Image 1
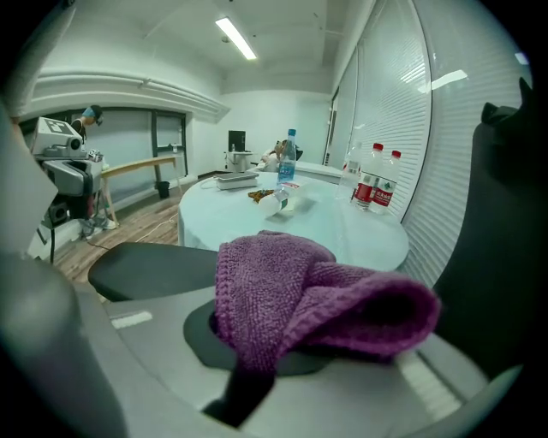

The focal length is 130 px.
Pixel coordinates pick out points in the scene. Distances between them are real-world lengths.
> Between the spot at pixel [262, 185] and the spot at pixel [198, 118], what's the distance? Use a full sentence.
Measured point to point, the spot at pixel [262, 185] and the spot at pixel [198, 118] are 12.7 ft apart.
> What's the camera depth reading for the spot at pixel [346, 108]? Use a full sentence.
The estimated depth of the spot at pixel [346, 108] from the camera is 4.3 ft.
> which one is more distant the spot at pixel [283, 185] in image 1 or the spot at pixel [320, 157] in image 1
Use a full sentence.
Of the spot at pixel [283, 185] in image 1 and the spot at pixel [320, 157] in image 1, the one farther from the camera is the spot at pixel [320, 157] in image 1.
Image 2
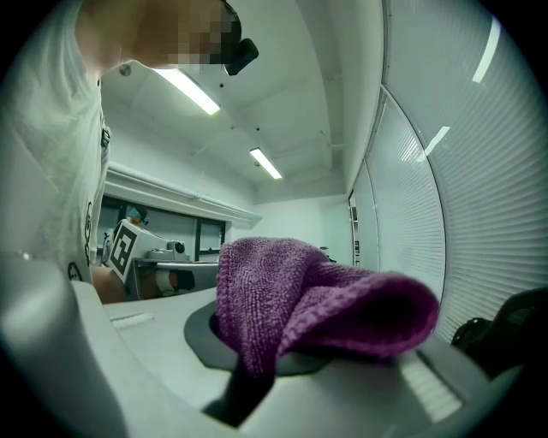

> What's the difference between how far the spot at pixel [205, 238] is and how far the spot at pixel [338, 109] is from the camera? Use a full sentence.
The depth of the spot at pixel [205, 238] minus the depth of the spot at pixel [338, 109] comes out to 5.1 ft.
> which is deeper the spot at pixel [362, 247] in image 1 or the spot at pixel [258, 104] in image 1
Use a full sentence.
Of the spot at pixel [362, 247] in image 1 and the spot at pixel [258, 104] in image 1, the one sitting further away is the spot at pixel [258, 104] in image 1.
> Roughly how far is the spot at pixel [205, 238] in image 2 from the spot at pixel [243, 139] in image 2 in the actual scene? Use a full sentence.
The straight-line distance between the spot at pixel [205, 238] in image 2 and the spot at pixel [243, 139] in image 2 is 9.0 ft.
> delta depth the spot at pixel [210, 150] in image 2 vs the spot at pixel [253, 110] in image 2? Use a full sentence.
The range offset of the spot at pixel [210, 150] in image 2 beyond the spot at pixel [253, 110] in image 2 is 3.0 ft.
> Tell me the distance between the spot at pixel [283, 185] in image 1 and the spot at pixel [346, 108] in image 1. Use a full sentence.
The spot at pixel [346, 108] in image 1 lies at a distance from the spot at pixel [283, 185] in image 1 of about 6.5 ft.
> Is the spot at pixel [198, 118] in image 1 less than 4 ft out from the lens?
no
